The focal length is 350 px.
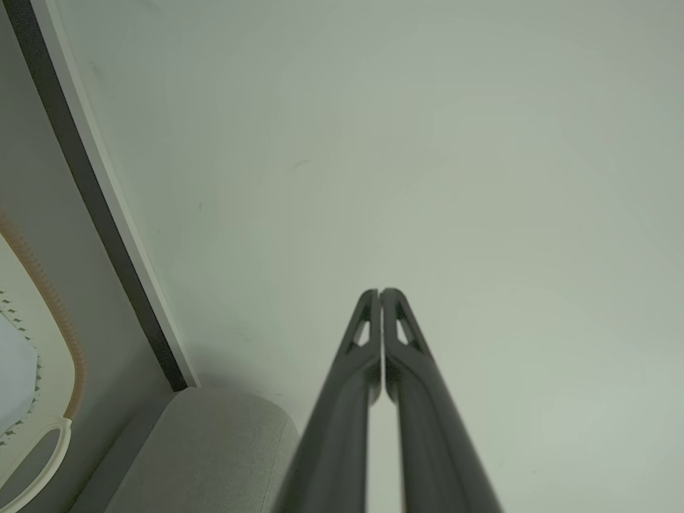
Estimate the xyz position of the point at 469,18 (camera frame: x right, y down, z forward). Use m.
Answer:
(0.162, -0.303, 0.434)

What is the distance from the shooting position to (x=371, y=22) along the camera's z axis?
1.482ft

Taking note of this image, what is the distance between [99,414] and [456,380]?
71.8 centimetres

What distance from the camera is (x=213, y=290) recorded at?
712 millimetres

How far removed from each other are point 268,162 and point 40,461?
0.56 meters

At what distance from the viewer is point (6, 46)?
1.627ft

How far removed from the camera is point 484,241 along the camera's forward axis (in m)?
0.58

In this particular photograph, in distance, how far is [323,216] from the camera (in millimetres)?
599

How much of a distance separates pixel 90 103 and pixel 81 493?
623 mm

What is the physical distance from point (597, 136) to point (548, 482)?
1.00 metres

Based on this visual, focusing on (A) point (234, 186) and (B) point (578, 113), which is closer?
(B) point (578, 113)

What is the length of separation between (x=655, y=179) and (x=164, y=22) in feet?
2.45

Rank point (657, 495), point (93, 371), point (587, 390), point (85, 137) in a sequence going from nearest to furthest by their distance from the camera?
point (85, 137) < point (93, 371) < point (587, 390) < point (657, 495)

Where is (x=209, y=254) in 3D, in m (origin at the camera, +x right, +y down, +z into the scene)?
(-0.243, -0.004, 0.667)

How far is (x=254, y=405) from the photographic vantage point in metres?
0.69

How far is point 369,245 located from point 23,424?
51.3 cm

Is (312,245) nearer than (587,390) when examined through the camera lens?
Yes

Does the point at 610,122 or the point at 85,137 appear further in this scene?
the point at 85,137

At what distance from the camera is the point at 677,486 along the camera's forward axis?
2.882ft

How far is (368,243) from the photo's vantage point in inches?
24.18

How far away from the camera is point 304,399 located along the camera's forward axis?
85.4 centimetres

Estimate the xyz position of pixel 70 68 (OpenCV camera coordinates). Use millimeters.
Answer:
(-387, -268, 524)

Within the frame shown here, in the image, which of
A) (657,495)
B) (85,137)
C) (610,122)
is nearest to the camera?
(610,122)
